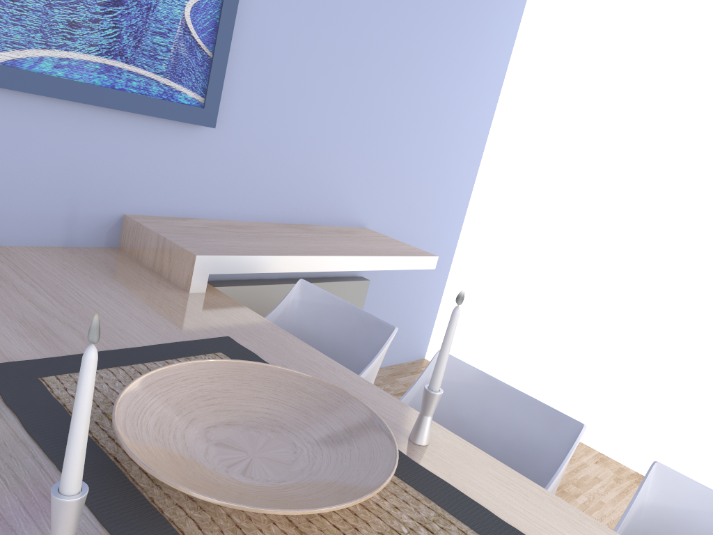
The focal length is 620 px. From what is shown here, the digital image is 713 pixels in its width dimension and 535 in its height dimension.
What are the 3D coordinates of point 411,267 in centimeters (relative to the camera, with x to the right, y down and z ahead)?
(24, 0, 271)

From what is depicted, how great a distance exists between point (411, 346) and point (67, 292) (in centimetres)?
246

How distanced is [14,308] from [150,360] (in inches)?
15.4

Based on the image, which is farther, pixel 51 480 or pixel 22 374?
pixel 22 374

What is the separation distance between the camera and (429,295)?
3767 mm

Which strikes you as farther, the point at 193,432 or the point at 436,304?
the point at 436,304

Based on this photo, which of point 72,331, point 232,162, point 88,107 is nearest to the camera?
point 72,331

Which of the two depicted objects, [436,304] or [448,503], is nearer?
[448,503]

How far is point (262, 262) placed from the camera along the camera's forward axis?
81.4 inches

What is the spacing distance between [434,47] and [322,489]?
254 cm

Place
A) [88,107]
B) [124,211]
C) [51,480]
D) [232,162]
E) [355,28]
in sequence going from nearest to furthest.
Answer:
1. [51,480]
2. [88,107]
3. [124,211]
4. [232,162]
5. [355,28]

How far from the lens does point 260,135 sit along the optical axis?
2.46 m

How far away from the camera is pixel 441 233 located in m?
3.63

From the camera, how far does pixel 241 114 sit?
2.36 meters

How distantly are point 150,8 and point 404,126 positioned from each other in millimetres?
1461

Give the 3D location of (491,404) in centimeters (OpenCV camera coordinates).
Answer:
(36, 37, 165)

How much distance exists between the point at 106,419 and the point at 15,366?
26cm

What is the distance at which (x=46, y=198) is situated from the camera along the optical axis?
1.95 meters

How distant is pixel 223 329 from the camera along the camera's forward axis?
168 centimetres

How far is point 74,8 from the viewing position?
1.76 m

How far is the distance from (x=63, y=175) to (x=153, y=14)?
58 cm

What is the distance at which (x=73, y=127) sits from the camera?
1936 mm

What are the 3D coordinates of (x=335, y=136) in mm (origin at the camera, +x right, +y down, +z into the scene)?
(-95, -586, 2757)
